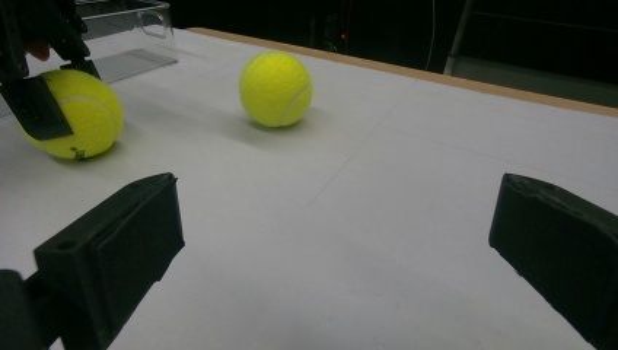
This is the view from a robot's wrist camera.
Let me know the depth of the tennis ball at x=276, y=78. 10.1 inches
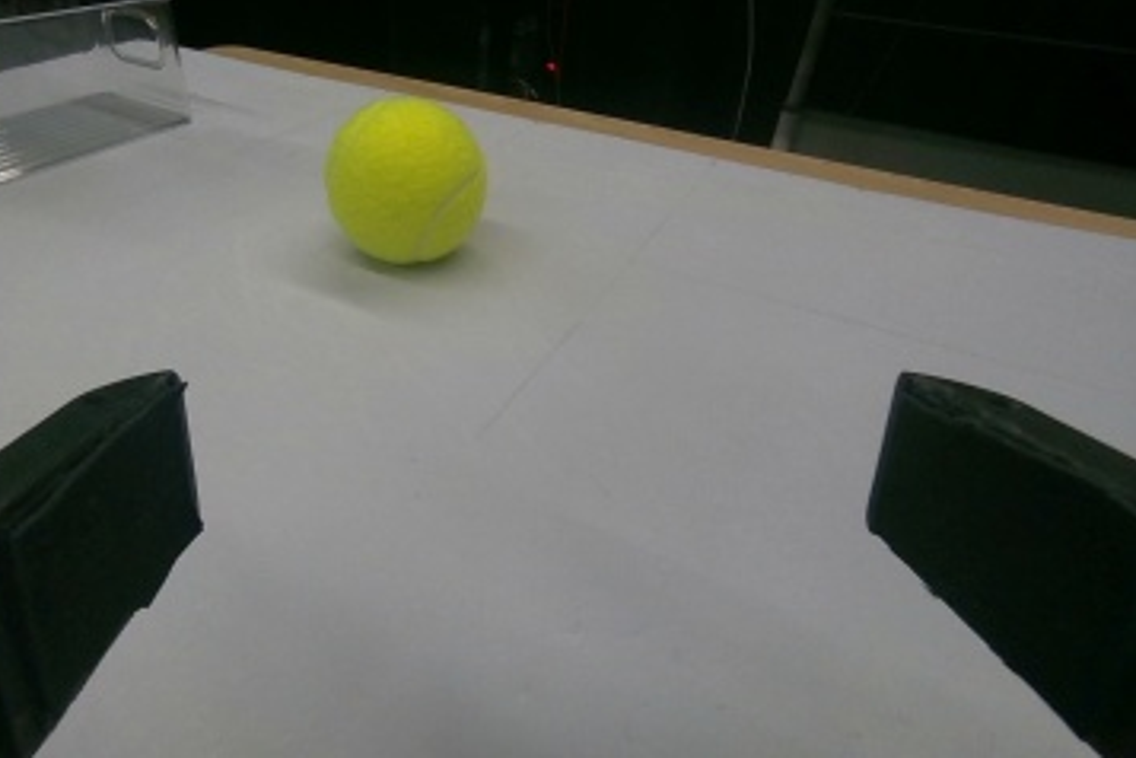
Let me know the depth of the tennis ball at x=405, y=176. 10.0 inches
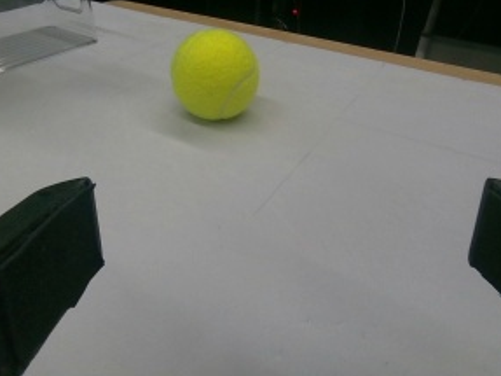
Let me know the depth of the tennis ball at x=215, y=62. 10.1 inches
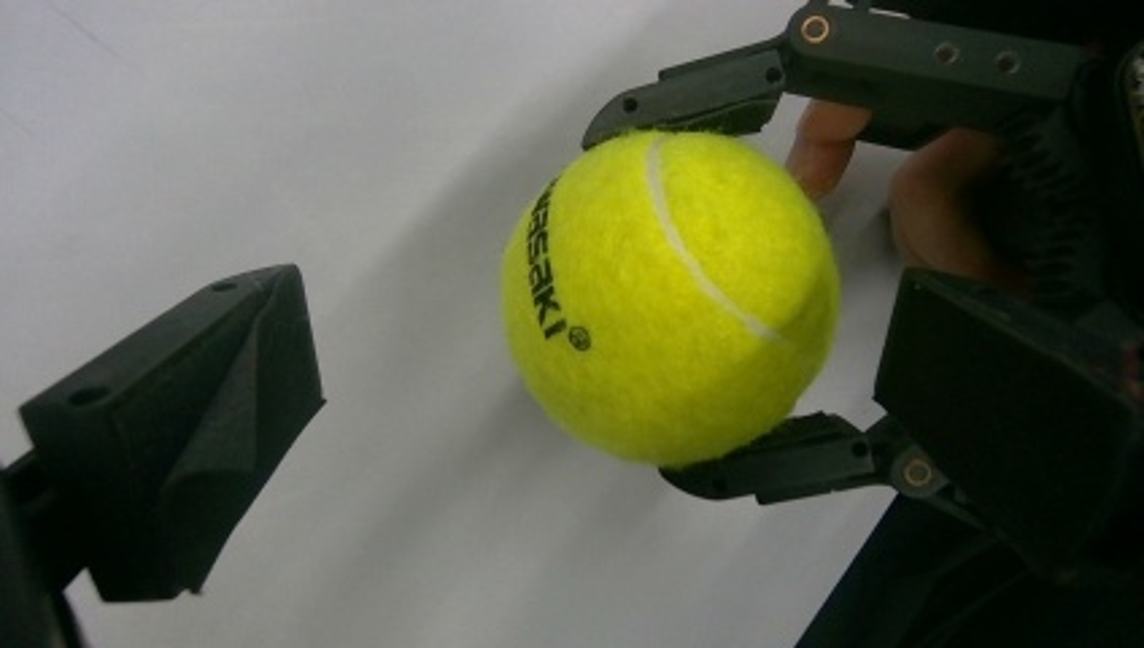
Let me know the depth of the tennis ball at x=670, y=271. 3.7 inches
